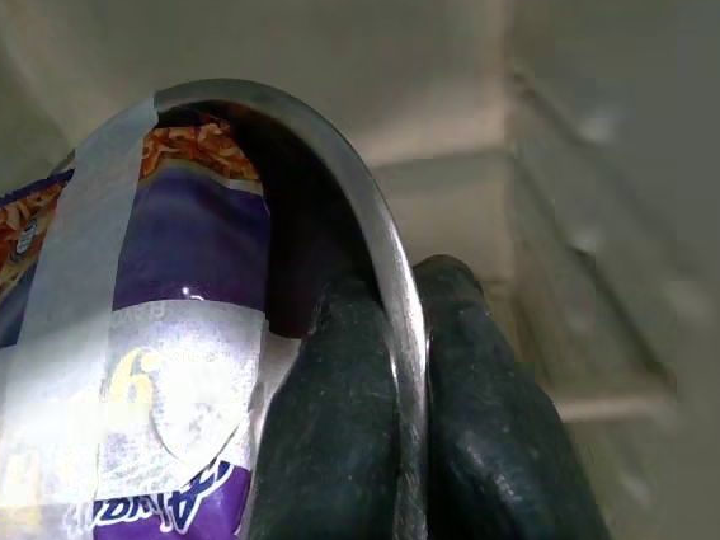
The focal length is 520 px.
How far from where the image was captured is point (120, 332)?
9.8 cm

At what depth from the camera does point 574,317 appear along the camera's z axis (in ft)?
1.01

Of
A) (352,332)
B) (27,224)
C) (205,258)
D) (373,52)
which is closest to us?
(352,332)

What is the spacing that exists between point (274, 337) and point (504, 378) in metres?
0.06

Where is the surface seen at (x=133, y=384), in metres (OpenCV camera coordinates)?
(-0.042, 0.021, 0.094)

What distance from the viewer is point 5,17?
0.33m

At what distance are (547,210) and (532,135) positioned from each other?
1.97 inches

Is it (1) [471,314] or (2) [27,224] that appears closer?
(1) [471,314]

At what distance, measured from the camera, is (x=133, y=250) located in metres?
0.10

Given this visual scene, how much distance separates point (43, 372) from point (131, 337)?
2.1cm

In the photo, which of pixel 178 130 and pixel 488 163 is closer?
pixel 178 130

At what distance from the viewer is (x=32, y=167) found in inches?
13.91

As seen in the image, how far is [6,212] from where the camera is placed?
0.14m

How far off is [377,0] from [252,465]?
12.63 inches

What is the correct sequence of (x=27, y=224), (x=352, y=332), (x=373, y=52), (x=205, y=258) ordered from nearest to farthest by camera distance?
(x=352, y=332), (x=205, y=258), (x=27, y=224), (x=373, y=52)

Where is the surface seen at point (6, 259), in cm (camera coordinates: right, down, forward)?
(-9.5, -0.3, 13.4)

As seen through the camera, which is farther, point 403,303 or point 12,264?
point 12,264

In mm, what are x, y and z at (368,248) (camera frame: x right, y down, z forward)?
(1, -4, 83)

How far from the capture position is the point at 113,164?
0.12 metres

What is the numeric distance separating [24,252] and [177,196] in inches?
2.03

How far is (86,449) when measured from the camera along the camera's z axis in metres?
0.09

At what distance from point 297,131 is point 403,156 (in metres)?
0.30

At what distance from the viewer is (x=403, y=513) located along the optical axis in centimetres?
6.6
